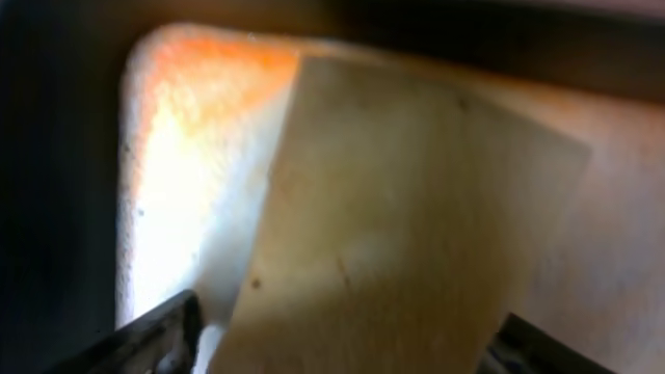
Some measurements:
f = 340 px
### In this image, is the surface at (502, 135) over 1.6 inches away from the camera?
Yes

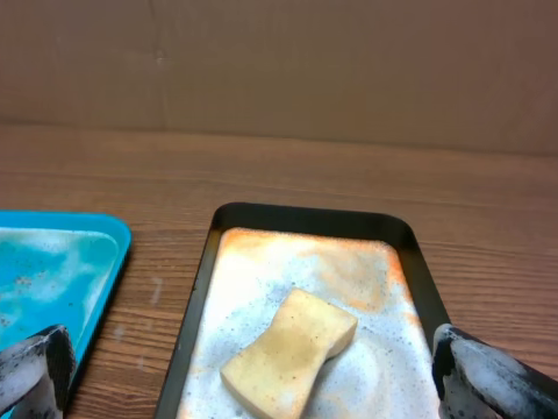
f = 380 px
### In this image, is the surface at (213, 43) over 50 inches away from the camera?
No

